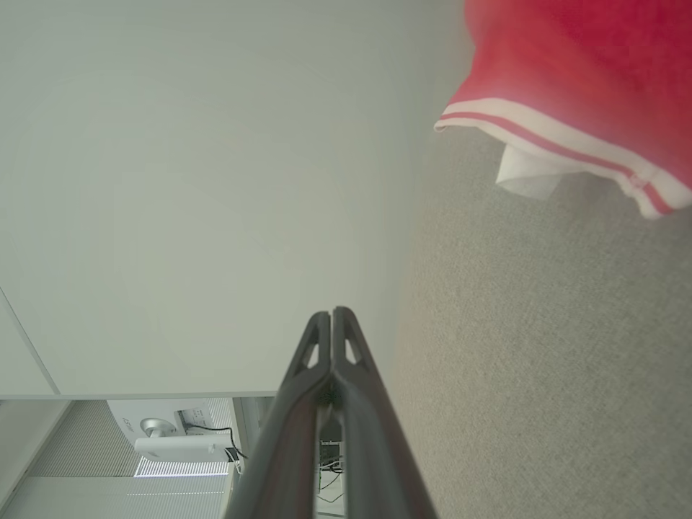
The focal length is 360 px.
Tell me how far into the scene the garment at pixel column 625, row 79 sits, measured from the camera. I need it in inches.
Maybe 4.6 in.

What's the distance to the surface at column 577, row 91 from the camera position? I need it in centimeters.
The surface at column 577, row 91 sits about 12.8 cm away.

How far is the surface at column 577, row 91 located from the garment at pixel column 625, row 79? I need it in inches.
Close to 0.6 in.

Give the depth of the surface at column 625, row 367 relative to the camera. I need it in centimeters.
Depth: 15.2 cm.

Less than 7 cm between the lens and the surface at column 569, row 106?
Nope.

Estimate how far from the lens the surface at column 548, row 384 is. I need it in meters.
Looks like 0.195 m.

